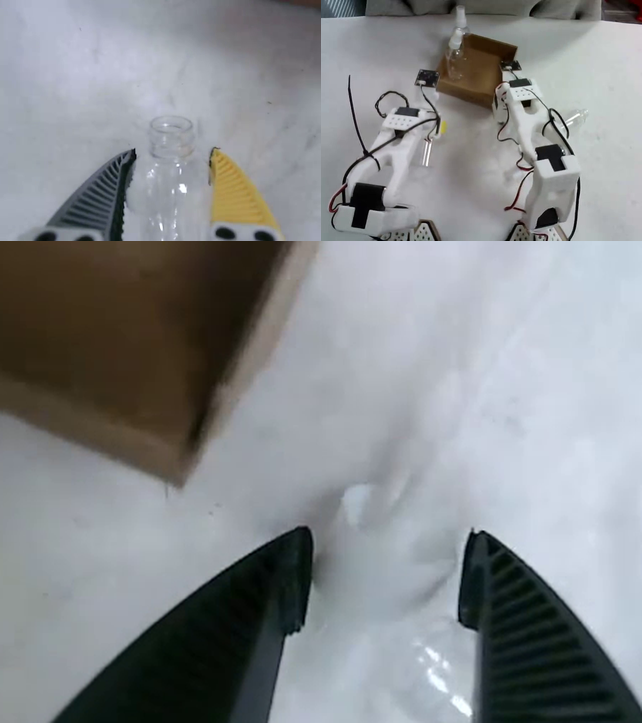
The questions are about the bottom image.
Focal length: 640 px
The Euclidean distance from the box at [104, 273] to the point at [554, 652] measures 12 centimetres.
The camera is separated from the point at [469, 371] by 14 centimetres.
The camera is separated from the box at [104, 273] by 14 centimetres.
The point at [554, 652] lies at roughly 10 centimetres from the camera.
